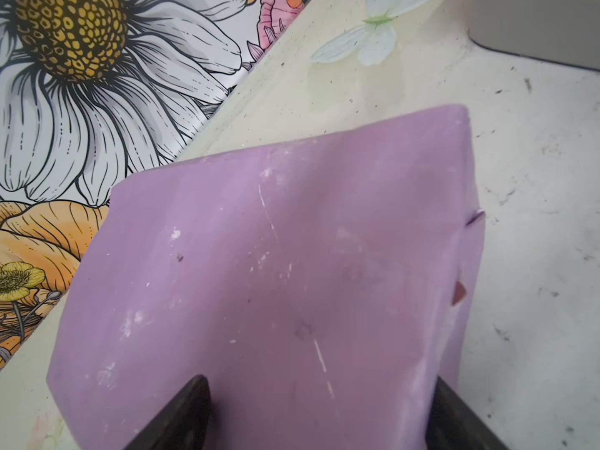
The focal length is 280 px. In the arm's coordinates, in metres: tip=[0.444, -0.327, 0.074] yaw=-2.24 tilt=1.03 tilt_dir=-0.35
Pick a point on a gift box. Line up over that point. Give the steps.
Gift box: at (273, 259)
Where the gripper would land: (315, 395)
Gap right in the picture ≈ -0.011 m
Gap up in the picture ≈ 0.043 m
Picture right, in the arm's axes = (cos(yaw), sin(yaw)) = (cos(-2.24), sin(-2.24)) = (-0.620, -0.784)
Picture up, in the arm's axes = (-sin(yaw), cos(yaw)) = (0.784, -0.620)
Move = gap right × picture right + gap up × picture up = -0.011 × (-0.620, -0.784) + 0.043 × (0.784, -0.620) = (0.041, -0.018) m
New position = tip + move = (0.444, -0.327) + (0.041, -0.018) = (0.485, -0.345) m
Length of the move = √(0.041² + (-0.018)²) = 0.045 m
Lined up to begin with (within 0.02 m)? 0.045 ≥ 0.02, so no
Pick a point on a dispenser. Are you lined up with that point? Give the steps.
Dispenser: at (598, 30)
Where the gripper would land: (315, 395)
Gap right in the picture ≈ 0.136 m
Gap up in the picture ≈ 0.142 m
Picture right, in the arm's axes = (cos(yaw), sin(yaw)) = (cos(-2.24), sin(-2.24)) = (-0.620, -0.784)
Picture up, in the arm's axes = (-sin(yaw), cos(yaw)) = (0.784, -0.620)
Move = gap right × picture right + gap up × picture up = 0.136 × (-0.620, -0.784) + 0.142 × (0.784, -0.620) = (0.027, -0.195) m
New position = tip + move = (0.444, -0.327) + (0.027, -0.195) = (0.471, -0.522) m
Length of the move = √(0.027² + (-0.195)²) = 0.197 m
Lined up (within 0.02 m)? 0.197 ≥ 0.02, so no
